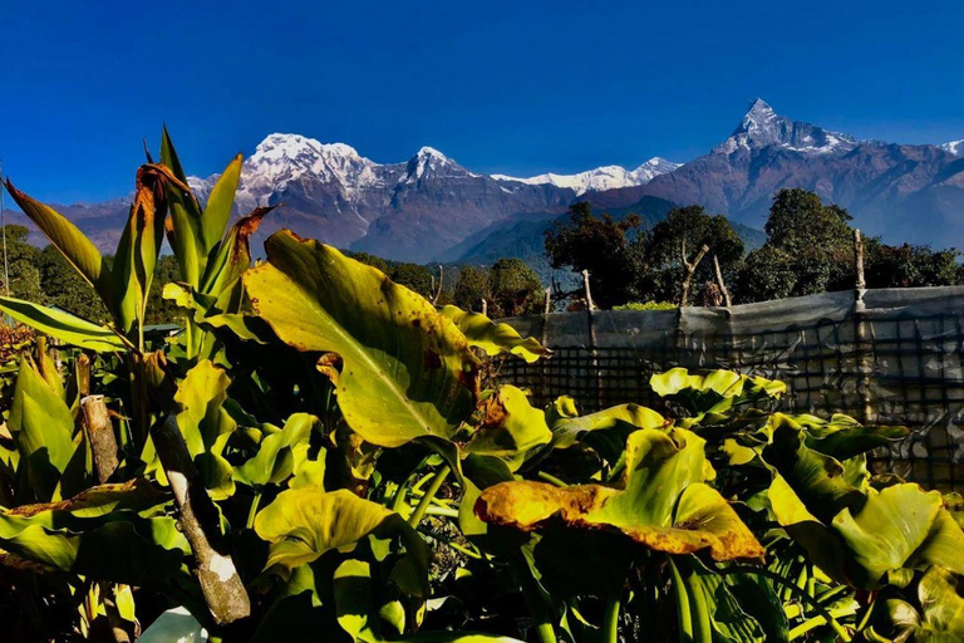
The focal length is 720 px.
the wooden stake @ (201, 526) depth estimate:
124 cm.
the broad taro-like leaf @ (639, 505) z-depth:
121 cm.
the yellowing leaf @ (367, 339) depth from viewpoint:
123 cm.
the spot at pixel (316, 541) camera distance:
123 cm.
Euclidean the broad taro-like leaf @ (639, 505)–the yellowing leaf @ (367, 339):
54 cm.
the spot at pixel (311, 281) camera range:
122 cm.
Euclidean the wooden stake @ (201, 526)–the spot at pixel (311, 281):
46 cm.
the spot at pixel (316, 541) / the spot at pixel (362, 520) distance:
9 cm.
